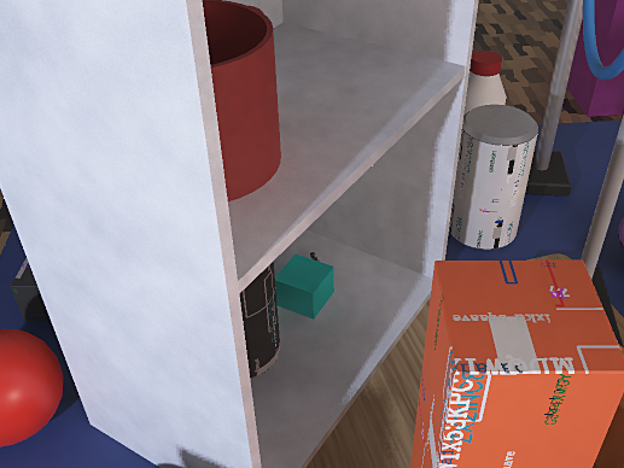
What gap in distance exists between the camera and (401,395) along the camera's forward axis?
20.65 inches

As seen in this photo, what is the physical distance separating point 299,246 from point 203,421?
0.28m

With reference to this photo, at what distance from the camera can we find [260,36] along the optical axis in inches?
14.75

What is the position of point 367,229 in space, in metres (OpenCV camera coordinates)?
(0.050, -0.004, 0.626)

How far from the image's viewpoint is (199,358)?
0.36m

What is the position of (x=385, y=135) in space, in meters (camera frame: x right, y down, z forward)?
(0.044, -0.058, 0.415)

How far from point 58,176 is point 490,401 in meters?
0.22

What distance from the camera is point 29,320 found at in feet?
1.95

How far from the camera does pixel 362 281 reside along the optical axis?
0.61 m

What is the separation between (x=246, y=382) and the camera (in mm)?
358

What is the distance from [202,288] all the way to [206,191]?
0.200ft

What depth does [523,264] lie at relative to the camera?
12.26 inches

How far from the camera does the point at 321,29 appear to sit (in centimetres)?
53.6

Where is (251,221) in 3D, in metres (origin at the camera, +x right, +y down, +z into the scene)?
(-0.031, -0.006, 0.353)

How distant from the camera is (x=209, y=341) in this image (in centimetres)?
34.6
